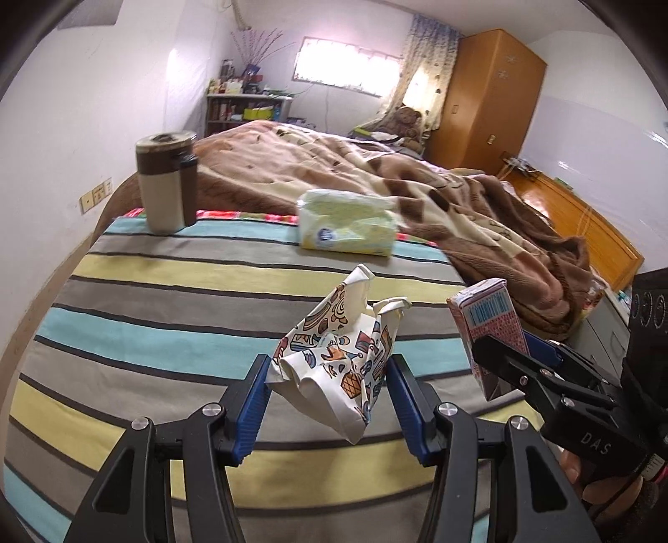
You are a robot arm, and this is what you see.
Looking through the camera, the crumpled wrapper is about 0.10 m away.
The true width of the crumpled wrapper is 0.04 m.
